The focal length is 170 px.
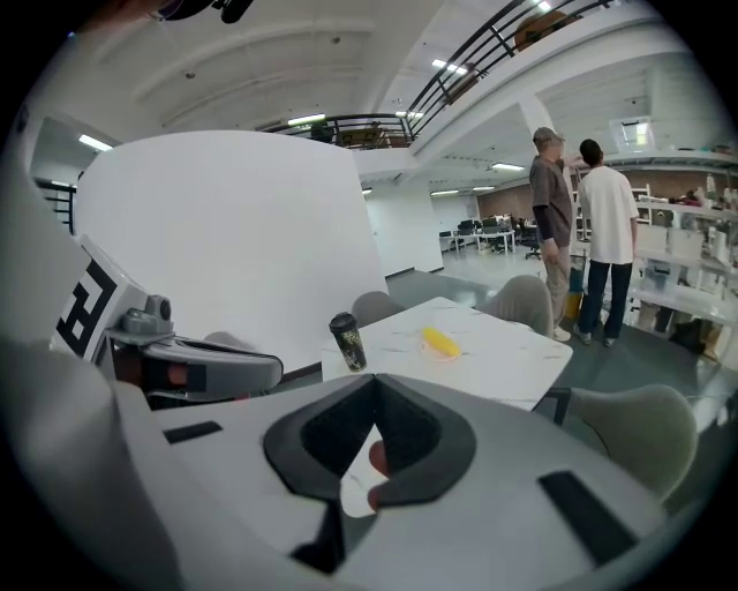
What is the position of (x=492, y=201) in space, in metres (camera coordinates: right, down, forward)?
(4.128, -3.183, 4.929)

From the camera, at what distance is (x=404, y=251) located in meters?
4.763

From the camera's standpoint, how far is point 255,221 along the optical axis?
1.264 meters

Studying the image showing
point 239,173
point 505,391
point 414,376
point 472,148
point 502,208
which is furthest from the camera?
point 502,208

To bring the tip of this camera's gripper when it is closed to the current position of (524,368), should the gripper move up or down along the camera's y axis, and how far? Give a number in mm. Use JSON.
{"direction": "down", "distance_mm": 152}

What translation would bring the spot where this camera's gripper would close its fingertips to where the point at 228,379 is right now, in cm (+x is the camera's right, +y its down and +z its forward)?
(-9.7, 0.9, -1.0)

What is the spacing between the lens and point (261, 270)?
54.41 inches

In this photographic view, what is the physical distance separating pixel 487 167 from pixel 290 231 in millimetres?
4781

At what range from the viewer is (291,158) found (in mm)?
1216

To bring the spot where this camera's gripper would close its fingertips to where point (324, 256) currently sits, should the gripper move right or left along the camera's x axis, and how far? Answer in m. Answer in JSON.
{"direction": "left", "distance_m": 0.432}

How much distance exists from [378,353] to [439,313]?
0.356 meters

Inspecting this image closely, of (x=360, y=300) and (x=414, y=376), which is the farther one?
(x=360, y=300)

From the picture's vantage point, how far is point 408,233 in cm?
468.2

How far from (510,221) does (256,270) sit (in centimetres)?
650.4

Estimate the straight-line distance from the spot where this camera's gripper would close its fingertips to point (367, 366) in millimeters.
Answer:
512

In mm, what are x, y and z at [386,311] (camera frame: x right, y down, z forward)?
(88, 116, 1135)

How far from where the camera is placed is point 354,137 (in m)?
2.867

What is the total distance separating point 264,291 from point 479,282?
11.885 ft

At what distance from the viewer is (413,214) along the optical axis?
15.043 feet

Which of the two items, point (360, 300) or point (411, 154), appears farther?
point (411, 154)

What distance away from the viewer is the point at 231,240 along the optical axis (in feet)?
4.057

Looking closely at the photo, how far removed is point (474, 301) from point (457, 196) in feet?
14.462

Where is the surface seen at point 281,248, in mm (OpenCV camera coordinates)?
(-797, -389, 1391)

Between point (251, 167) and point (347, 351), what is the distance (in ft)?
5.578

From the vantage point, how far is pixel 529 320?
734mm

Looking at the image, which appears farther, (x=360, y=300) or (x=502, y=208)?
(x=502, y=208)

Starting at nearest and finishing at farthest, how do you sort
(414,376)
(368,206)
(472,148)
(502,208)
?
(414,376) < (472,148) < (368,206) < (502,208)
